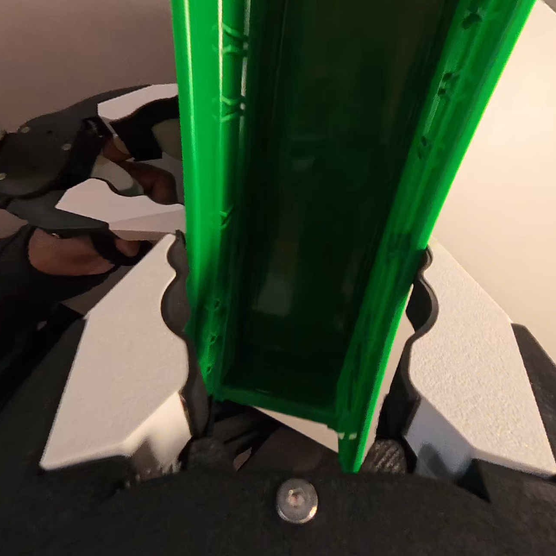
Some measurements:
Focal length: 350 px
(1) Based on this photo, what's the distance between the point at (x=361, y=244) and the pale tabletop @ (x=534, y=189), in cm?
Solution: Somewhere around 28.1 cm.
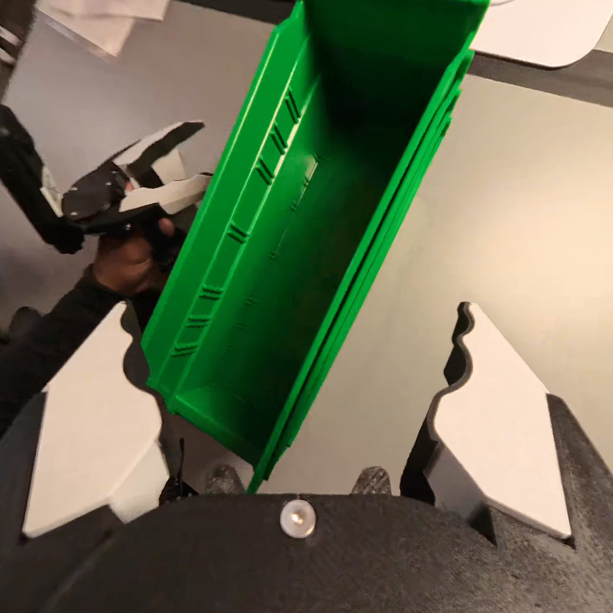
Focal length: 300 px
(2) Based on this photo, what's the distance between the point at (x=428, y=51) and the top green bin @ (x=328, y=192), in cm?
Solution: Somewhere around 10.4 cm.
